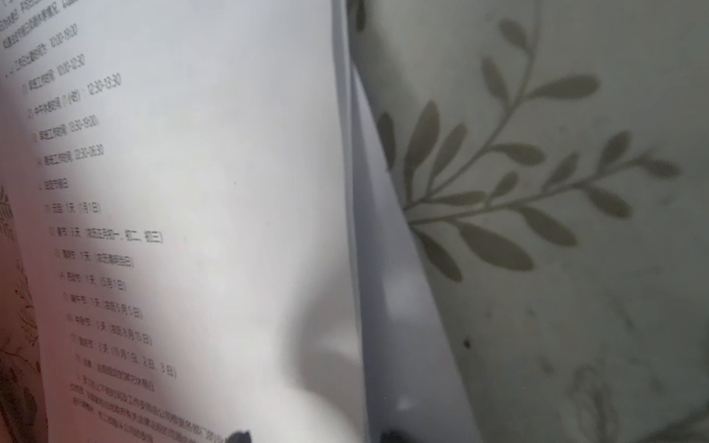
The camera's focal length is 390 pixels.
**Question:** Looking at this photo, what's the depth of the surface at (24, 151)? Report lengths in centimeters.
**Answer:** The surface at (24, 151) sits about 16.2 centimeters away.

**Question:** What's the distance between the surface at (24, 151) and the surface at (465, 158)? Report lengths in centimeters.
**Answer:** roughly 19.0 centimeters

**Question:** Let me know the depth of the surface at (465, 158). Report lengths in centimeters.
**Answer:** 7.5 centimeters or so.

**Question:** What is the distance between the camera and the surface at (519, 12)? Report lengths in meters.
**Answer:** About 0.067 meters.

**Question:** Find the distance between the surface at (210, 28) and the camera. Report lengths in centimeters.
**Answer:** It's about 9.4 centimeters away.

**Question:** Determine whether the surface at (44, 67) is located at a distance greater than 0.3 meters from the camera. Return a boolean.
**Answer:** false

